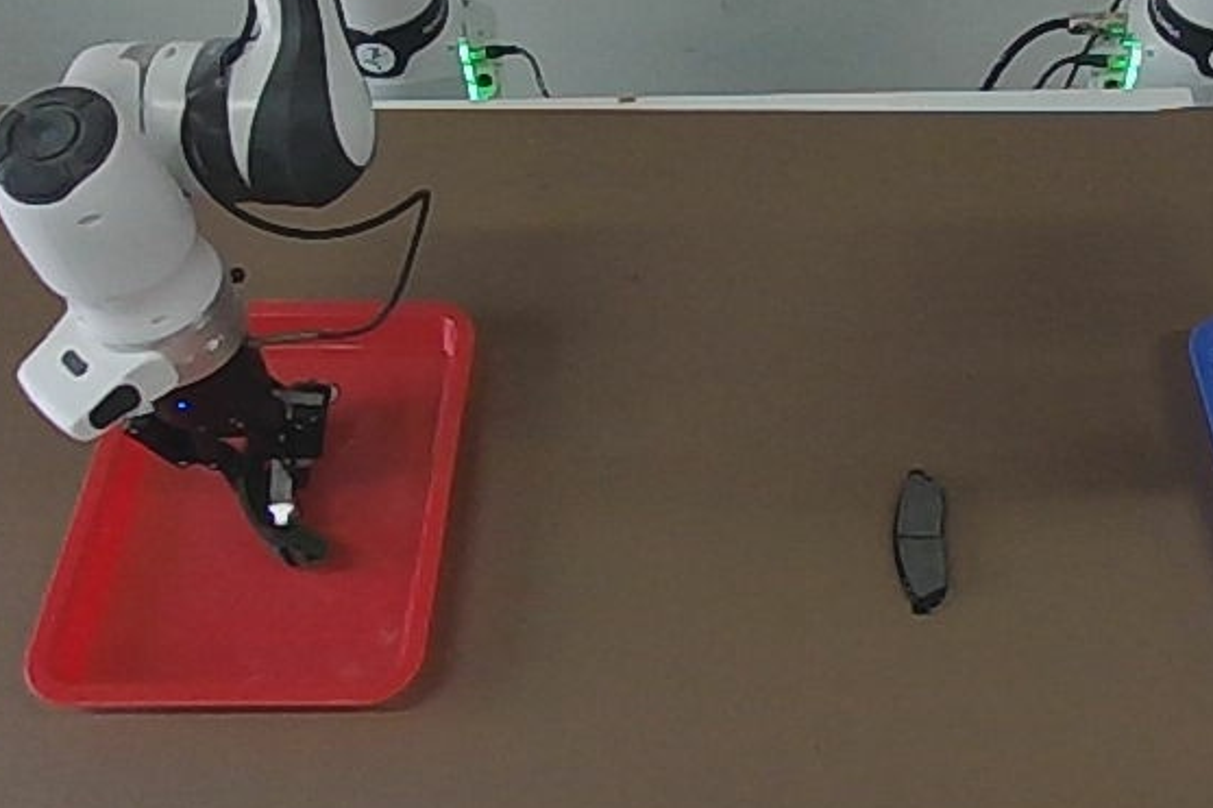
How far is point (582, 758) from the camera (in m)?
0.89
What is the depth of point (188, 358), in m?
0.80
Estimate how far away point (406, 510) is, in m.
0.99
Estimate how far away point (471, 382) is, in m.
1.03
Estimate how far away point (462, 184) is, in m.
1.18
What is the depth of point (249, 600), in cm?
94.5
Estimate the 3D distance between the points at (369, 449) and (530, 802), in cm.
30.7
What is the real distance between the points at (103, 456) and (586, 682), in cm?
40.6
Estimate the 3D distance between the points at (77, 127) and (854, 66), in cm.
145.7
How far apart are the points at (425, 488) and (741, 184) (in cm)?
39.0
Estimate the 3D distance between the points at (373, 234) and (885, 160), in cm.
45.2
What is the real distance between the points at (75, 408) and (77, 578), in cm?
21.3
